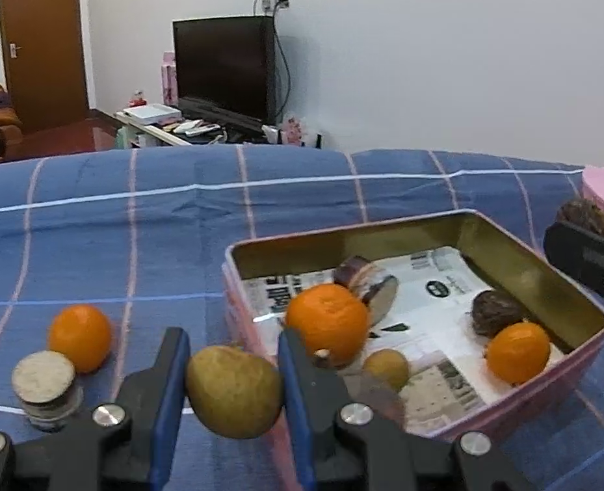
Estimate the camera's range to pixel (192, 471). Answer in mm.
150

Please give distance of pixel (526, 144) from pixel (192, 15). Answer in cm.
185.0

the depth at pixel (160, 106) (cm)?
203.6

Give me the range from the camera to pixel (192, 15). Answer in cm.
191.1

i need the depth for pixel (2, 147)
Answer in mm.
2338

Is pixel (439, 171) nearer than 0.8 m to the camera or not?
yes

